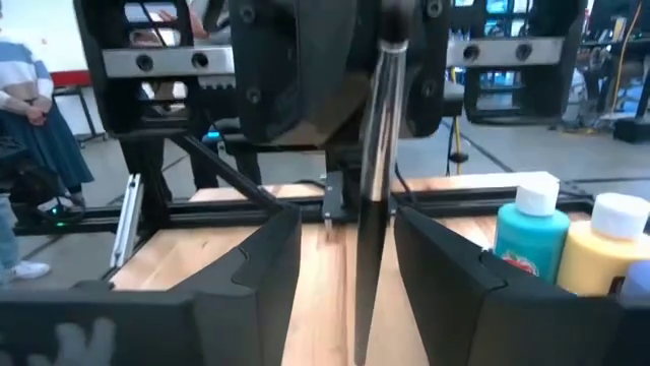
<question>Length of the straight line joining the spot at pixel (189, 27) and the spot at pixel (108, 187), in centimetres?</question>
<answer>~338 centimetres</answer>
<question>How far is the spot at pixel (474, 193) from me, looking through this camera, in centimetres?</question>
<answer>~58 centimetres</answer>
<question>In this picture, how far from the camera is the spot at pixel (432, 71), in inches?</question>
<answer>~4 inches</answer>
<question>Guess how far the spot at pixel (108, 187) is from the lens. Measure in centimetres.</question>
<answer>~293 centimetres</answer>
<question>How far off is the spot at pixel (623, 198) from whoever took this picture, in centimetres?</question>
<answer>~22 centimetres</answer>
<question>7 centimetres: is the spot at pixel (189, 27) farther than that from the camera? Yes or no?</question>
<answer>yes</answer>
